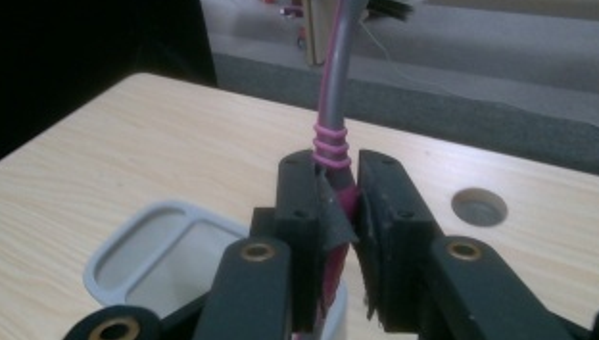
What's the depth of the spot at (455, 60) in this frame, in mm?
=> 1831
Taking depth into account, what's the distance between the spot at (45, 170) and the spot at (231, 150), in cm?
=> 22.7
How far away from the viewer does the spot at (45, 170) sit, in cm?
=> 49.8
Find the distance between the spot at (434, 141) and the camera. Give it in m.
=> 0.466
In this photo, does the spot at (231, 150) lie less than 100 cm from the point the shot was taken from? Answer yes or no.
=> yes
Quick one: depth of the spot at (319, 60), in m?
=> 1.934
